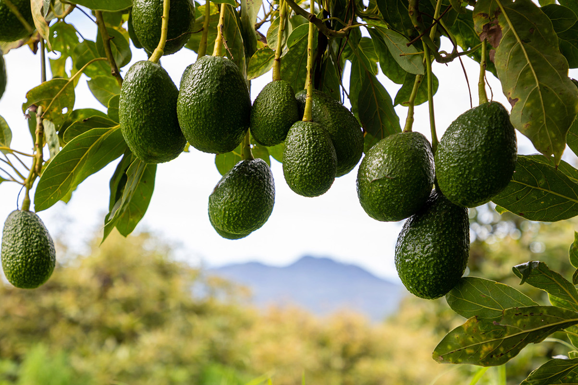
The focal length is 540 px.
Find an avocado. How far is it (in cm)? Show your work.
Location: (433, 247)
Edge pixels: (420, 297), (446, 199)
Apparent size = sqrt((446 - 420)^2 + (297 - 199)^2) = 101 px
Real size ≈ 9.2 cm
Distance = focal length * real size / apparent size = 540 * 9.2 / 101 = 49.2 cm
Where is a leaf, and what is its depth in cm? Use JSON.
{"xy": [501, 335], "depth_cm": 52.7}
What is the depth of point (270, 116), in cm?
51.2
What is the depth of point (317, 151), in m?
0.486
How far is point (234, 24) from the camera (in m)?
0.637
